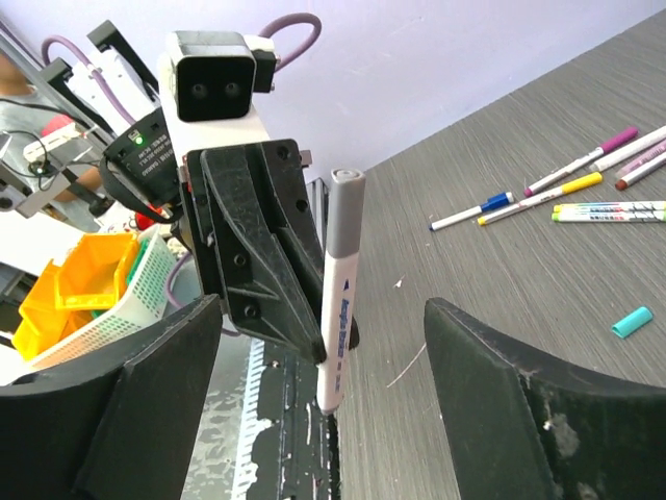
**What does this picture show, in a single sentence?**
It shows a robotic gripper holding up a marker beside a table scattered with other coloured markers, seen from between another gripper's dark fingers.

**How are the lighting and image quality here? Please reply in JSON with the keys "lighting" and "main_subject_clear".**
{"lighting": "bright", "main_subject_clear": true}

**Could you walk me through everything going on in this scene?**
A robot arm with a black gripper is holding a white marker with a grey cap above a grey, wood-grained tabletop, while two dark gripper fingers reach in from the bottom of the view. Several colourful markers and a loose teal cap lie on the table to the right. On the left there are more bits of robotic equipment with cables, and a pale basket with yellow-orange containers.

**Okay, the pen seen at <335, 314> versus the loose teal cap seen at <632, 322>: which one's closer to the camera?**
pen

